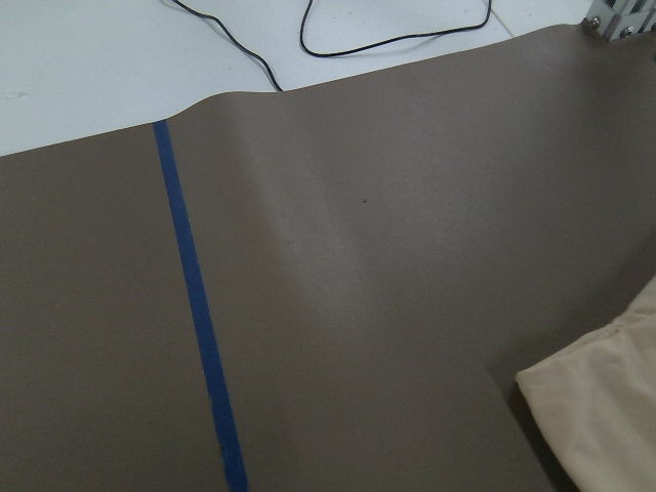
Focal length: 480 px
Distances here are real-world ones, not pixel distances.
Tell me how far it is between point (476, 107) and point (89, 324).
The vector from point (476, 107) to point (89, 324) has a length of 0.307 m.
Would you say point (476, 107) is behind point (195, 465), depth-wise, from the camera's view? (Y/N)
Y
Say the depth of point (89, 324).
From the viewpoint of this photo, point (89, 324) is 0.276 m away.
which is nearer, point (55, 23) or point (336, 323)
Looking at point (55, 23) and point (336, 323), what sits nearer the lens is point (336, 323).
